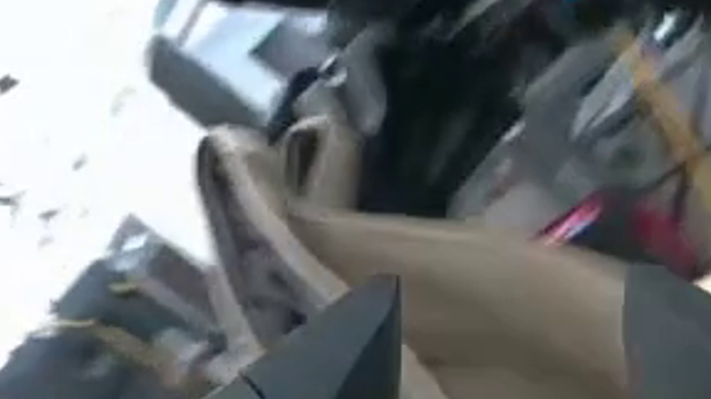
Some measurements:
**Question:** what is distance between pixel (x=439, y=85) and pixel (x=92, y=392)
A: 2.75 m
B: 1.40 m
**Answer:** A

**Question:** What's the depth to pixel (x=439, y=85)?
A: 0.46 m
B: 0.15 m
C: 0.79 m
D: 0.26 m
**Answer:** D

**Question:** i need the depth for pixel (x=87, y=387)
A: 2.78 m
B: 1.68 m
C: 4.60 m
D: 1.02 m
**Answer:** A

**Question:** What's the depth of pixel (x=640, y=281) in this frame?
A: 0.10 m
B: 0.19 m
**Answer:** A

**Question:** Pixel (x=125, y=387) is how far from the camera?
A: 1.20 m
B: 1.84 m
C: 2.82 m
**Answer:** C

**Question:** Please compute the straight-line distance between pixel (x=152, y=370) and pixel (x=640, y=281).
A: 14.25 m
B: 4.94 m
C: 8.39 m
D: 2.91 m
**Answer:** D

